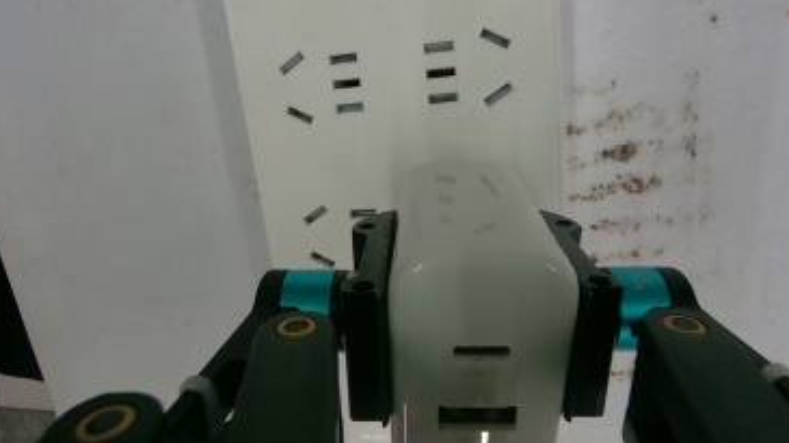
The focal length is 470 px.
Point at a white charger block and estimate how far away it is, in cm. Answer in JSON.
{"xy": [485, 282], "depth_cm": 7.0}
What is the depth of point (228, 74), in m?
0.158
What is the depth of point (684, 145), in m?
0.144
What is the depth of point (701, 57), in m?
0.137
